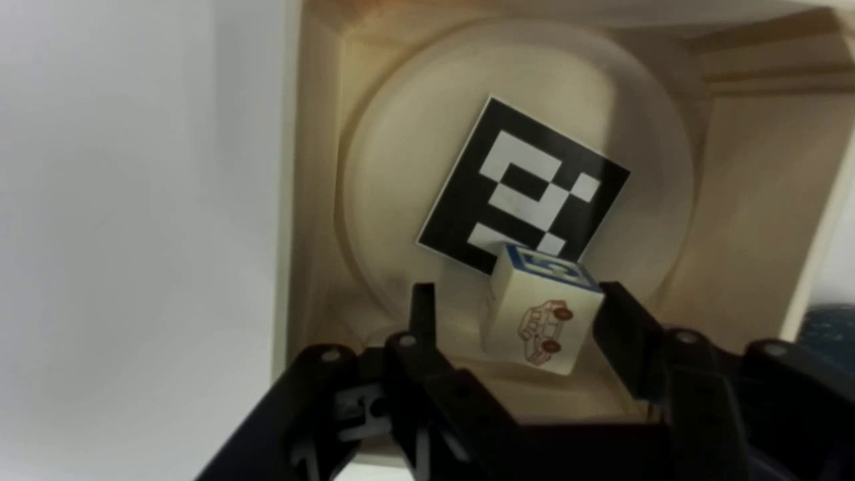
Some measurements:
**Question:** How wide does the black-and-white marker card at column 521, row 190 measure?
(1) 0.099 metres
(2) 0.053 metres
**Answer:** (2) 0.053 metres

**Question:** Compute the depth of the white cube at column 544, row 321 in camera coordinates.
(1) 0.140 metres
(2) 0.085 metres
**Answer:** (1) 0.140 metres

